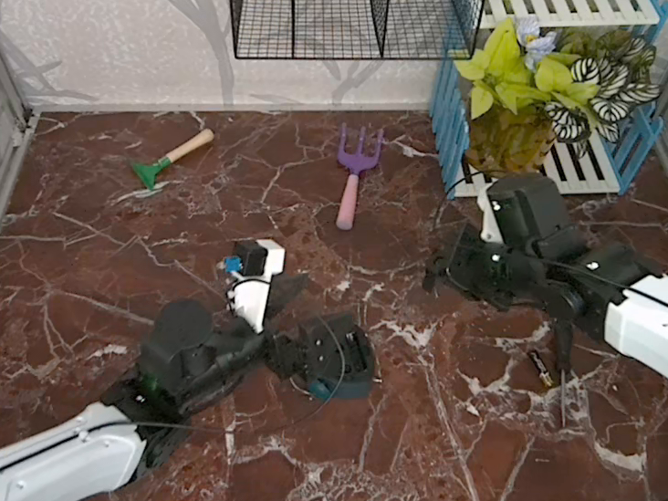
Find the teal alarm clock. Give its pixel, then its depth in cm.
(335, 370), 87.4 cm
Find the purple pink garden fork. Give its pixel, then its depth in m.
(354, 161), 1.155 m
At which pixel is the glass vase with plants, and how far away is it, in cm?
(529, 85), 93.9 cm
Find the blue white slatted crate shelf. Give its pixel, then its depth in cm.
(582, 2), 99.0 cm
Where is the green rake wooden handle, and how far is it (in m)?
(151, 172), 1.143 m
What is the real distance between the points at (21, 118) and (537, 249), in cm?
98.4
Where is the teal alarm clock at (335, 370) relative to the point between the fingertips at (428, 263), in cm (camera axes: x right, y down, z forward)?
-11.4, 14.5, 4.0
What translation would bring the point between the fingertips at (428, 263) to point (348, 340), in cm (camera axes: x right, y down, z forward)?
-9.6, 11.2, 6.1
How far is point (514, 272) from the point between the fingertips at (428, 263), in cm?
16.8
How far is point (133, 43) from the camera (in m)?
1.16
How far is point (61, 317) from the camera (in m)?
0.97
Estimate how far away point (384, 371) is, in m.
0.92
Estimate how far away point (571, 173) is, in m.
1.12
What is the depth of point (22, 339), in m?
0.95
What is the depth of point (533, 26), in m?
0.93
